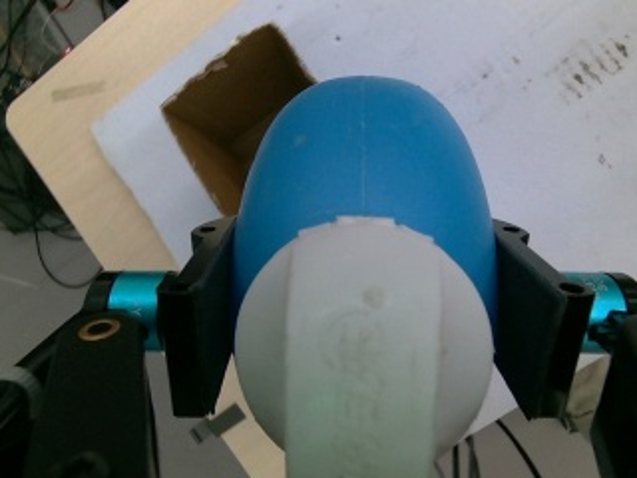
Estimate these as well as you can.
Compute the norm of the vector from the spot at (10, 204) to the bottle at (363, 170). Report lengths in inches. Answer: 57.5 inches
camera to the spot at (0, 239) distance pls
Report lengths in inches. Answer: 51.0 inches
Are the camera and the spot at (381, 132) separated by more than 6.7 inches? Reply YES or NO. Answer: NO
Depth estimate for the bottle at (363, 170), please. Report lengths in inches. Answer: 3.3 inches
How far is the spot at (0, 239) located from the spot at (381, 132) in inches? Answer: 61.3 inches
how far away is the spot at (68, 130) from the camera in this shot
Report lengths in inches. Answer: 19.4 inches
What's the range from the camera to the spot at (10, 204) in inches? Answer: 48.4 inches
